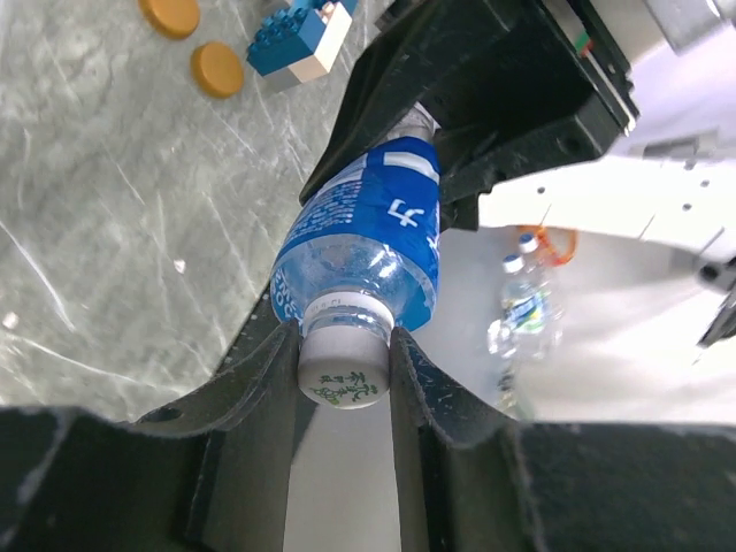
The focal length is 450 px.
how far is the hand from the bottle near (357, 267) at the finger tips
A rough figure will do. Don't use digits. Answer: two centimetres
